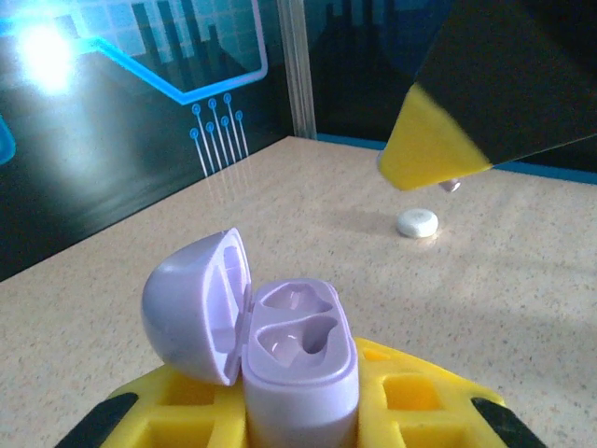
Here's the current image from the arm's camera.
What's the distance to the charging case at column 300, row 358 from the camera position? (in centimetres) It's 6.7 centimetres away.
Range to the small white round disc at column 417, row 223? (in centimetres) 44.4 centimetres, roughly.
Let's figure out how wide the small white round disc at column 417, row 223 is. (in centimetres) I'd say 5.0 centimetres.
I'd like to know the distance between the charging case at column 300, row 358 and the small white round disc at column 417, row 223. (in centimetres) Close to 40.5 centimetres.
